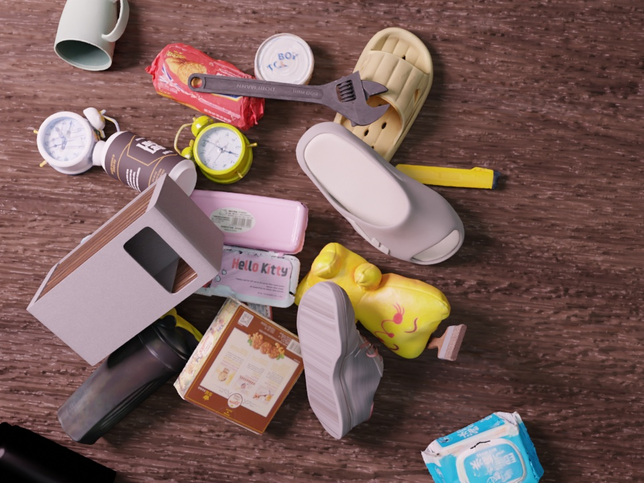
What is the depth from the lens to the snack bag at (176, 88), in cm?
88.3
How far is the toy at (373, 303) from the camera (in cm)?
84.6
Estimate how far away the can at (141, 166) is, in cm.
87.0
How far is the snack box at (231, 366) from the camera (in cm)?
84.2
